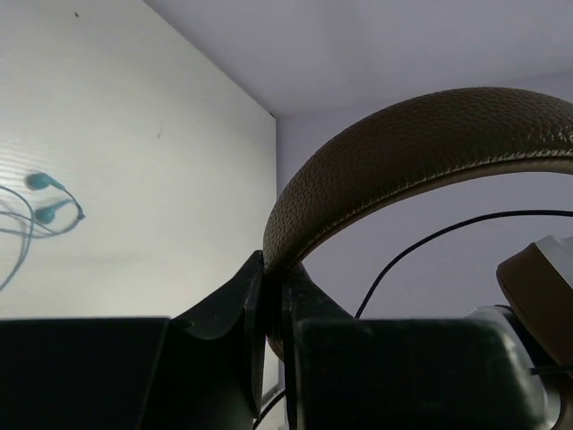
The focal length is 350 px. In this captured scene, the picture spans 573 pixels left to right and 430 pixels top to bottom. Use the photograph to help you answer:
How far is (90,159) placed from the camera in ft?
1.361

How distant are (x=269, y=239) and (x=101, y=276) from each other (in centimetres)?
38.1

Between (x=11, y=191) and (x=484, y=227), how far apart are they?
830 millimetres

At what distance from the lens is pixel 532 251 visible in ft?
0.563

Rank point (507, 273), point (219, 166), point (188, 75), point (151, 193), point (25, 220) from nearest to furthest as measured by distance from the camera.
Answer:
point (507, 273)
point (25, 220)
point (151, 193)
point (188, 75)
point (219, 166)

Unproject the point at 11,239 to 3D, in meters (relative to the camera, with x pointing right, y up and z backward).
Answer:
(-0.264, -0.019, -0.329)

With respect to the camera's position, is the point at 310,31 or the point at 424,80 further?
the point at 424,80

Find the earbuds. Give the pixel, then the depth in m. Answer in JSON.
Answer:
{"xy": [45, 210], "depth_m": 0.360}

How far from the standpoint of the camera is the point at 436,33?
0.614m

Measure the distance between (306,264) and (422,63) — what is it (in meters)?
0.535

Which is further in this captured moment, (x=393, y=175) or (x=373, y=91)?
(x=373, y=91)

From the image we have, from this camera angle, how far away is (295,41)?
2.083 feet

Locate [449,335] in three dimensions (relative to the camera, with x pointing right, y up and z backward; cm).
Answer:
(1.6, -1.1, -3.4)

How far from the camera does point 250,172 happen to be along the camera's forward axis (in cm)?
80.5

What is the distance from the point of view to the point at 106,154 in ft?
1.435

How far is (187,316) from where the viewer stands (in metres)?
0.081

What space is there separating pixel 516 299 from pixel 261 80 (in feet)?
2.328

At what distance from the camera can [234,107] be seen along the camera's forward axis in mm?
752
